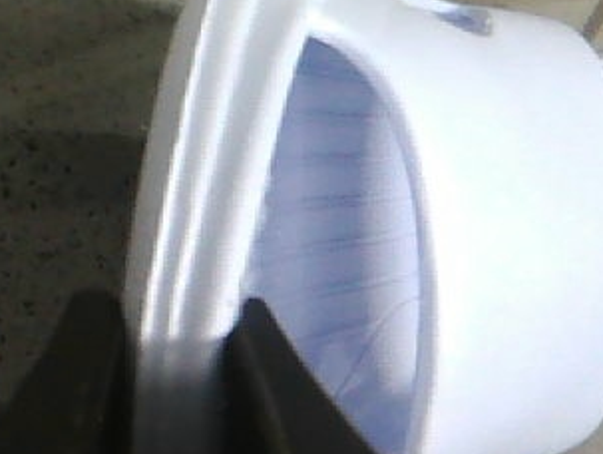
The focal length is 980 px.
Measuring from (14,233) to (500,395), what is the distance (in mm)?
108

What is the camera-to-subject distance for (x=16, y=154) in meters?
0.21

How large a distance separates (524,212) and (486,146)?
1.2 cm

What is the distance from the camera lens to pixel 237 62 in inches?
4.72

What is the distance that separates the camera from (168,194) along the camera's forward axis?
0.11 meters

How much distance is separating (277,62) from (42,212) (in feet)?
0.37

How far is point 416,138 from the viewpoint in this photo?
0.14 m

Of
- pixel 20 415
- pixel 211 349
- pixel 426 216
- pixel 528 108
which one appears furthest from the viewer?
pixel 528 108

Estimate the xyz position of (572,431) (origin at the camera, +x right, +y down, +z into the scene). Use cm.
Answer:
(4.5, 3.3, 18.1)

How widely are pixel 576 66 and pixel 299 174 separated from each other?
0.05m

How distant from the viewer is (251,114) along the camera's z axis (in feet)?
0.38

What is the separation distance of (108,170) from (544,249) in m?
0.12

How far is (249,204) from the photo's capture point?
0.11 meters

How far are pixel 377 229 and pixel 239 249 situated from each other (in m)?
0.08

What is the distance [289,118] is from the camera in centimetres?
17.2

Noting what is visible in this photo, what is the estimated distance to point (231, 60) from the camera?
0.12m

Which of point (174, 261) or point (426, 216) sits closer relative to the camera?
point (174, 261)

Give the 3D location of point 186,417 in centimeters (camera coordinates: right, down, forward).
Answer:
(-1.2, 2.0, 10.5)

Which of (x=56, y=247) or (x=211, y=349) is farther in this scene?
(x=56, y=247)

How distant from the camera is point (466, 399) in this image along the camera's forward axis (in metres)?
0.15

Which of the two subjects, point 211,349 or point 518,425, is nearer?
point 211,349

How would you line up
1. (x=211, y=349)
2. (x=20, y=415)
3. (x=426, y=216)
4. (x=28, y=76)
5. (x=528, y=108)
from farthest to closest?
(x=28, y=76) > (x=528, y=108) > (x=426, y=216) > (x=211, y=349) > (x=20, y=415)

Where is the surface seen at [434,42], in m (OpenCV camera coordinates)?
(0.020, -0.028, 0.148)
